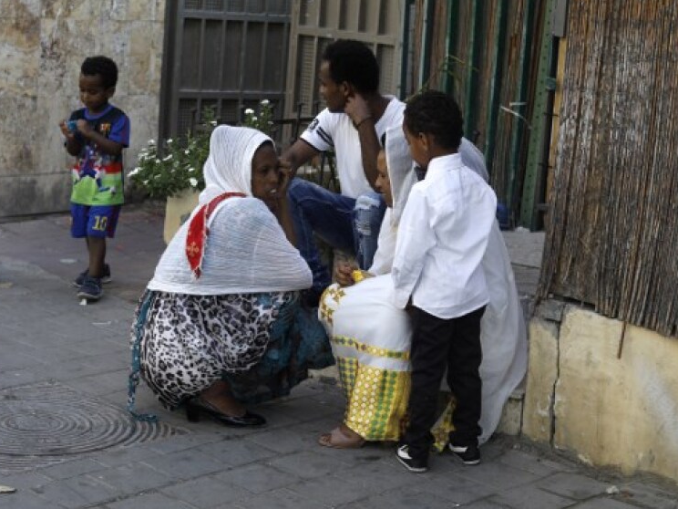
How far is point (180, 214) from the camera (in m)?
9.05
